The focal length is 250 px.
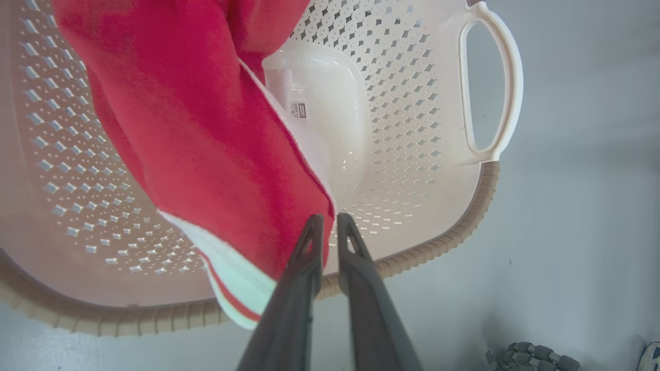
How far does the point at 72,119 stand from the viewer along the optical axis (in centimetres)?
16.3

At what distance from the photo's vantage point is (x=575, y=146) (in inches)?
19.49

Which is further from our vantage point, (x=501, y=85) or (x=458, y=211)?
(x=501, y=85)

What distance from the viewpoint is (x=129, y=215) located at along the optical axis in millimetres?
190

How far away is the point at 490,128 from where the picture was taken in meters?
0.414

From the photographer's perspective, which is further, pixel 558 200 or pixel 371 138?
pixel 558 200

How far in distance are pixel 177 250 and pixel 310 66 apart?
0.701 ft

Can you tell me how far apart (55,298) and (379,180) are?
26.9 cm

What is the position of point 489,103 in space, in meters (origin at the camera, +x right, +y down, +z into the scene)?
(0.268, -0.125, 0.417)

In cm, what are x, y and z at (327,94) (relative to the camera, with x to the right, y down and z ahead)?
(-0.2, -9.4, 28.3)

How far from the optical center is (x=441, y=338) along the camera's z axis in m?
0.367

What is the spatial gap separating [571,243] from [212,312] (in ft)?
2.080

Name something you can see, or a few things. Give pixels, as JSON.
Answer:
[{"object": "basket", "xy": [454, 232]}]

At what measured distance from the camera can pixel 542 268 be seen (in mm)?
446

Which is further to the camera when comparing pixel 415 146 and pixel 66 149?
pixel 415 146

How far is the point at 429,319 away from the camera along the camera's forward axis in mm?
361

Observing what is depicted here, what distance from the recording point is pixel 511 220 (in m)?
0.422

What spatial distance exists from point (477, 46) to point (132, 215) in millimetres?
522
